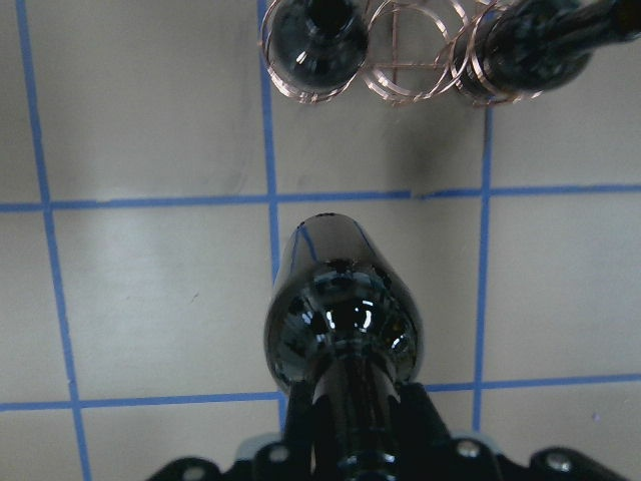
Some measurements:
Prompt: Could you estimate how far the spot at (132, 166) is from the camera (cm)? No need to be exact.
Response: 50 cm

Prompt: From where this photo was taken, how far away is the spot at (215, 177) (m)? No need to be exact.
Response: 0.50 m

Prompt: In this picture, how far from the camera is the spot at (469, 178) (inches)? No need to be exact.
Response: 20 in

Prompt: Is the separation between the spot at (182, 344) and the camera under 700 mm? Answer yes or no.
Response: Yes

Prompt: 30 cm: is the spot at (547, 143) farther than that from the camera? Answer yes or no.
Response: Yes

